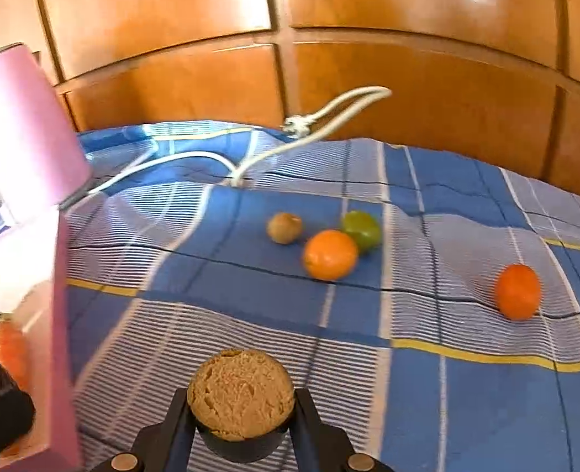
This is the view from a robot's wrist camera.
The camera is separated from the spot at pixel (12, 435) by seven centimetres.
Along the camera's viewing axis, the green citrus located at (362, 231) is twenty-five centimetres out.
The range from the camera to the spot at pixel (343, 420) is fifteen centimetres.
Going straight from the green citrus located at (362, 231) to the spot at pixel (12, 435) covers twenty-four centimetres.
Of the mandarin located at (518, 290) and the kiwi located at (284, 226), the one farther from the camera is the kiwi.
